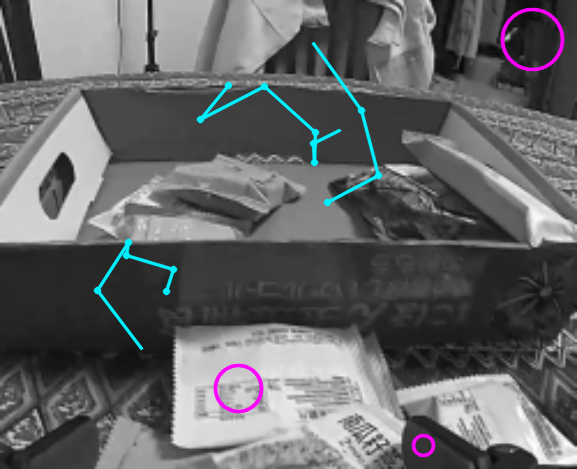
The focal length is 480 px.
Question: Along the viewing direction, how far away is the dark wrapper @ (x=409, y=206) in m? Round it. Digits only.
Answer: 0.28

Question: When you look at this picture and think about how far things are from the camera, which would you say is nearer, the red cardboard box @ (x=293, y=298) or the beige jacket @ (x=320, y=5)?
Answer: red cardboard box

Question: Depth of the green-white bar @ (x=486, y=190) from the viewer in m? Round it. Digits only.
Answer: 0.25

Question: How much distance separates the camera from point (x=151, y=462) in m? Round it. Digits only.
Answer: 0.15

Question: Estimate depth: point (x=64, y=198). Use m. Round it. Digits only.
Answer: 0.28

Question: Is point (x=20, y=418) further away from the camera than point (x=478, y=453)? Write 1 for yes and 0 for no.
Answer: 1

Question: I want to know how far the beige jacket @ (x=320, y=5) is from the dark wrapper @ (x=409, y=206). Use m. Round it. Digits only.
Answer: 0.97

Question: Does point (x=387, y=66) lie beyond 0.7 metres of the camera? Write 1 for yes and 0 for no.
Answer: 1

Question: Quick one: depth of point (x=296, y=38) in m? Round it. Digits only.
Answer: 1.14

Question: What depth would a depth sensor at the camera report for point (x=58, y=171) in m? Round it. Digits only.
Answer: 0.28

